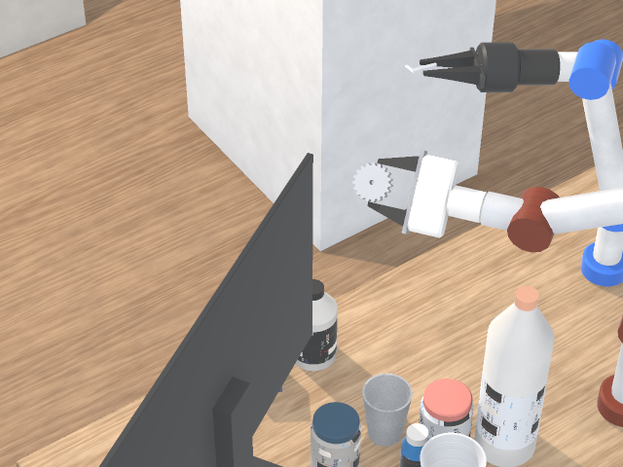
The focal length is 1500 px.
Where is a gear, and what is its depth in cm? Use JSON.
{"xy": [379, 182], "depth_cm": 207.0}
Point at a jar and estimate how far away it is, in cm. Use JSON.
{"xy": [335, 436], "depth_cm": 202.2}
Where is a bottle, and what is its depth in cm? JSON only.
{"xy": [413, 445], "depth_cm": 204.5}
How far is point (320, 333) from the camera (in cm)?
218.7
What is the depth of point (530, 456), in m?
2.125
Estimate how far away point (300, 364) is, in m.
2.243
